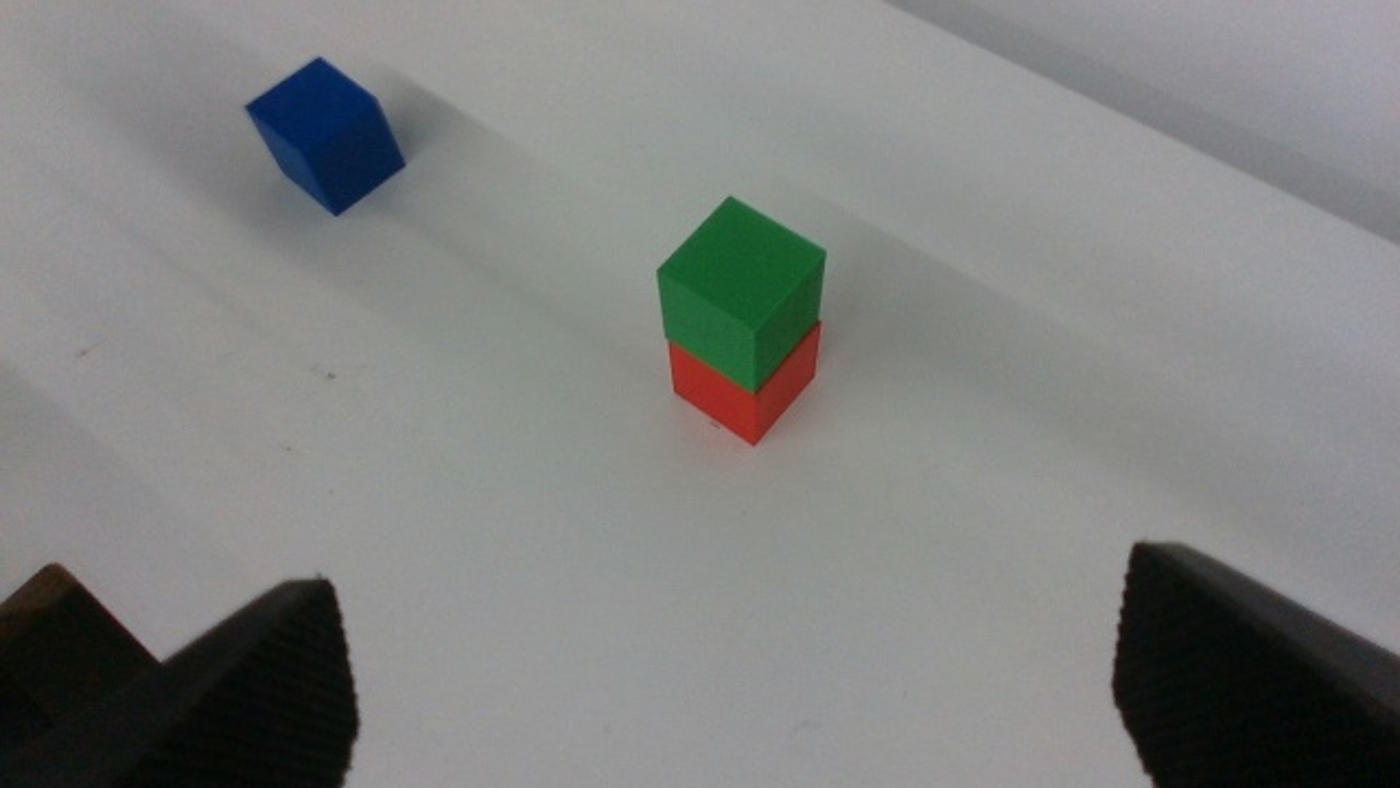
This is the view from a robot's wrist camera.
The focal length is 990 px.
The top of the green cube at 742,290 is 9.7 cm above the table.
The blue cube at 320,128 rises 4.9 cm from the table.
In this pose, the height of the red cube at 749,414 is 3.8 cm.
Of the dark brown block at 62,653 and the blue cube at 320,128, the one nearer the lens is the dark brown block.
